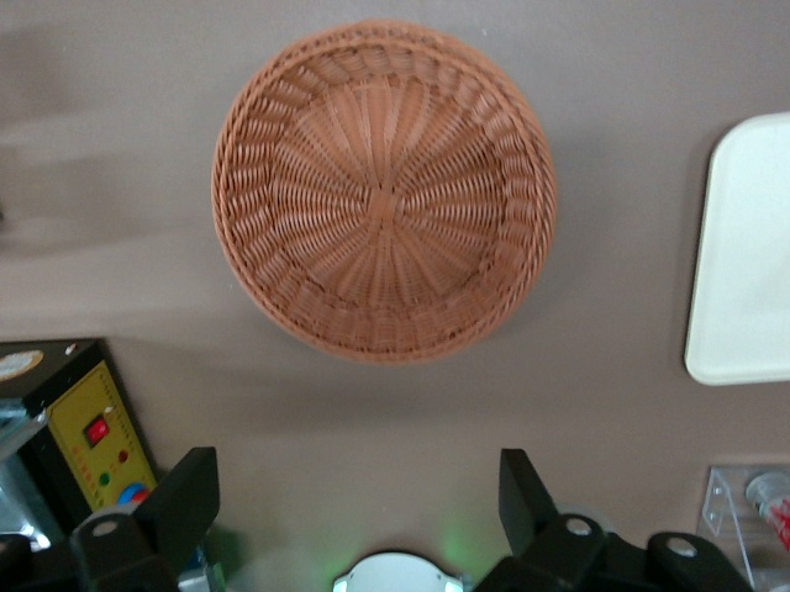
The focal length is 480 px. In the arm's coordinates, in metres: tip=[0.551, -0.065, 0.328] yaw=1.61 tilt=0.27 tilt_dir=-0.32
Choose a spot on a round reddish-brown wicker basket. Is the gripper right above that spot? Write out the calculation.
Round reddish-brown wicker basket: pixel (385, 200)
Spot straight below the gripper: (414, 223)
Offset right in the image ≈ -0.027 m
Offset up in the image ≈ 0.022 m
Image right, in the arm's axes = (cos(yaw), sin(yaw)) = (cos(1.61), sin(1.61)) = (-0.039, 0.999)
Image up, in the arm's axes = (-sin(yaw), cos(yaw)) = (-0.999, -0.039)
Move = offset right × image right + offset up × image up = -0.027 × (-0.039, 0.999) + 0.022 × (-0.999, -0.039) = (-0.021, -0.028) m
Target = tip + move = (0.551, -0.065) + (-0.021, -0.028) = (0.530, -0.093) m
Length of the move = √((-0.021)² + (-0.028)²) = 0.035 m
Lined up (within 0.02 m)? 0.035 ≥ 0.02, so no
